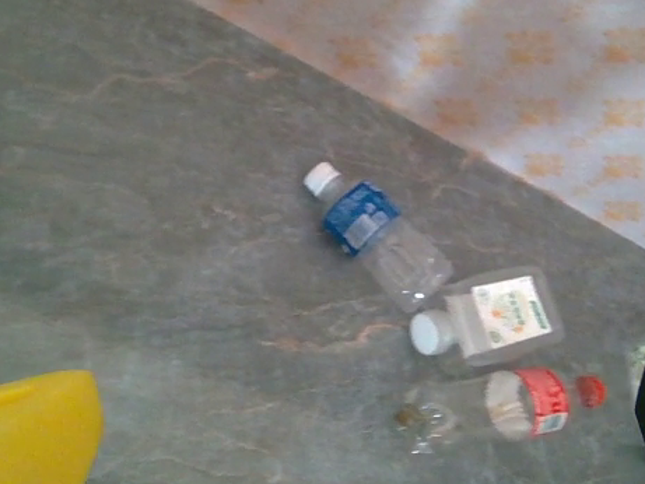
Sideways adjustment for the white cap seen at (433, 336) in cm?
6.0 centimeters right
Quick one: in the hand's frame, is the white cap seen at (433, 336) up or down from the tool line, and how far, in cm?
27.4 centimeters down
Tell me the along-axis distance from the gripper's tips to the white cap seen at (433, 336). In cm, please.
Around 32.0 centimeters
